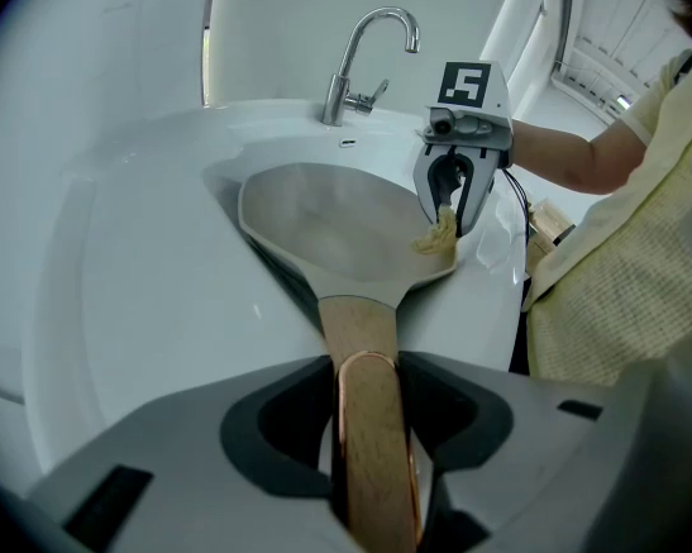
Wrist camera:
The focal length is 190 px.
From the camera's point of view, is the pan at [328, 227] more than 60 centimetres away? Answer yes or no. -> no
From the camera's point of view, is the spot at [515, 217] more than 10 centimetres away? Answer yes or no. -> yes
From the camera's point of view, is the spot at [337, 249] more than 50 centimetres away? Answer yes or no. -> no
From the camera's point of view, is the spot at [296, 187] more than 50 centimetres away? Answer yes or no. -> no
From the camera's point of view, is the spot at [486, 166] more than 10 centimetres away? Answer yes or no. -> yes
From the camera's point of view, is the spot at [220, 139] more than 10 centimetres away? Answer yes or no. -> yes
